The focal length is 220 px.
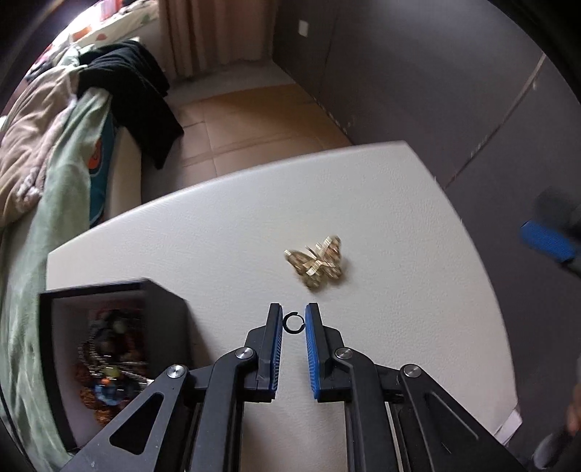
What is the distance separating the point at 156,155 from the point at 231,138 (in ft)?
1.00

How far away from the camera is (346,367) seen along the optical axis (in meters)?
0.07

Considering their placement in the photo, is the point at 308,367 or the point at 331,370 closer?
the point at 331,370

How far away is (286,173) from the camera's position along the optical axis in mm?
184

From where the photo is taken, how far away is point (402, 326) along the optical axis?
14.6 cm

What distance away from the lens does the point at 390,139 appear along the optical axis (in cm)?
61.5

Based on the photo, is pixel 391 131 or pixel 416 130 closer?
pixel 416 130

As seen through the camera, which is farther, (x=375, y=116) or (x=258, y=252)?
(x=375, y=116)

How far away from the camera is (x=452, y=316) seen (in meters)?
0.15

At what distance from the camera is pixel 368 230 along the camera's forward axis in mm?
171

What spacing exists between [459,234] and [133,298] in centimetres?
27.0

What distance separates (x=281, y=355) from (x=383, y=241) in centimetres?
11.6

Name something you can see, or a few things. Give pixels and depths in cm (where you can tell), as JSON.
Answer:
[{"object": "gold butterfly brooch", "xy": [318, 264], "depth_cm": 15.2}, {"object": "white table", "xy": [381, 203], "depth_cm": 18.2}, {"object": "bed", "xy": [57, 154]}, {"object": "small black open ring", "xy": [293, 322]}, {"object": "black box", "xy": [47, 363]}]

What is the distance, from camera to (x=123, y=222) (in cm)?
15.3

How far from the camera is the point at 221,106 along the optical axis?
33.91 inches

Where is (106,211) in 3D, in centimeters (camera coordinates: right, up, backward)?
(-38.0, 8.3, -33.6)

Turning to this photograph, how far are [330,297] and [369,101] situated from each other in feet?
2.50

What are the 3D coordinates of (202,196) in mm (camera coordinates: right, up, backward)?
(-73, 46, -169)
